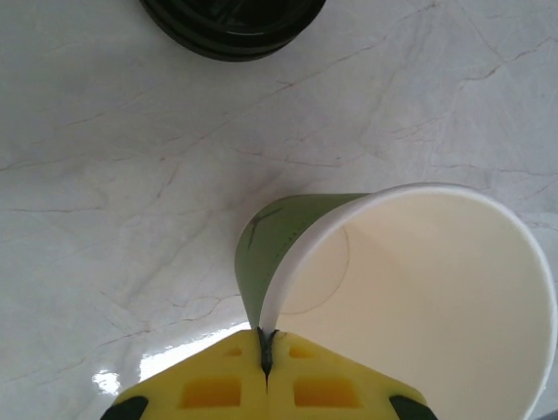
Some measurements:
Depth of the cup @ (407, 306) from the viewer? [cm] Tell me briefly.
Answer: In this image, the depth of the cup @ (407, 306) is roughly 16.0 cm.
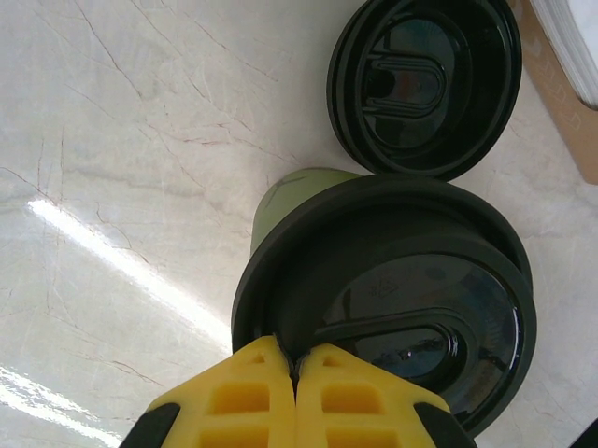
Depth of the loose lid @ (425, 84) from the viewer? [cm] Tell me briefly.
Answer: In this image, the depth of the loose lid @ (425, 84) is roughly 17.5 cm.
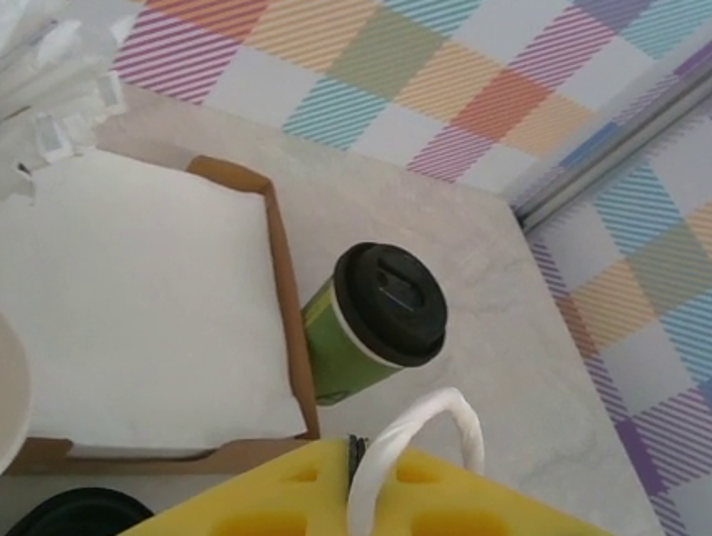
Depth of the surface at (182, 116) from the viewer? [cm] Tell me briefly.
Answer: In this image, the depth of the surface at (182, 116) is roughly 56.9 cm.
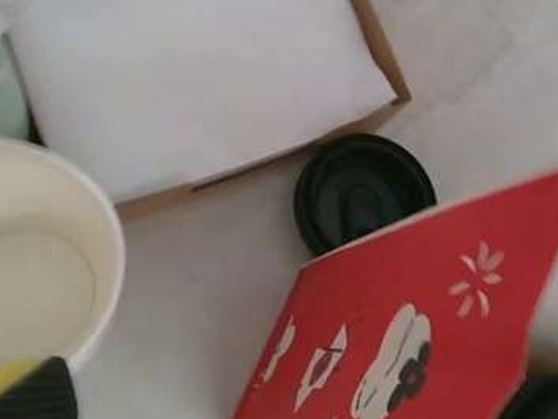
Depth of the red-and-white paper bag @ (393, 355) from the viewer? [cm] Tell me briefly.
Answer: In this image, the depth of the red-and-white paper bag @ (393, 355) is roughly 18.7 cm.
